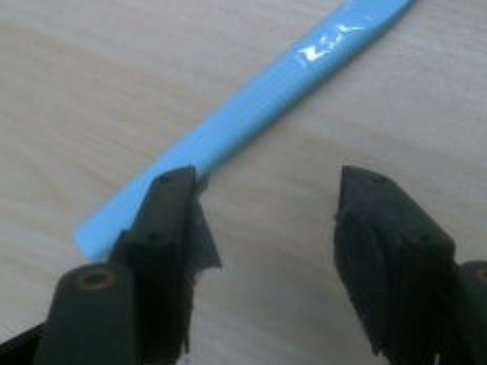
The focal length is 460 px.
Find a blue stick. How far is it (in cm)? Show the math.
Location: (286, 78)
Endpoints: (272, 65), (299, 99)
Apparent size = sqrt((299 - 272)^2 + (99 - 65)^2) = 43 px
Physical size: about 1.2 cm
Depth = focal length * physical size / apparent size = 460 * 1.2 / 43 = 12.8 cm
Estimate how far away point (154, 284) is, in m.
0.072
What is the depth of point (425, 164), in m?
0.124
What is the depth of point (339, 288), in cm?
13.1
